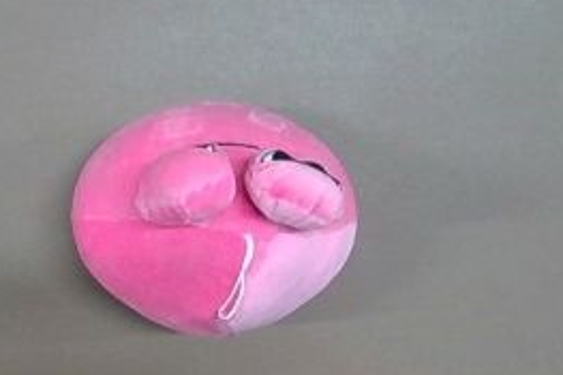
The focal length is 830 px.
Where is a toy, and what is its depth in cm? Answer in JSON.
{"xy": [212, 208], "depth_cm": 44.2}
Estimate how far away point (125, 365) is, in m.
0.66
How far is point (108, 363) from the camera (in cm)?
65.5
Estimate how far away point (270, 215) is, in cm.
46.2
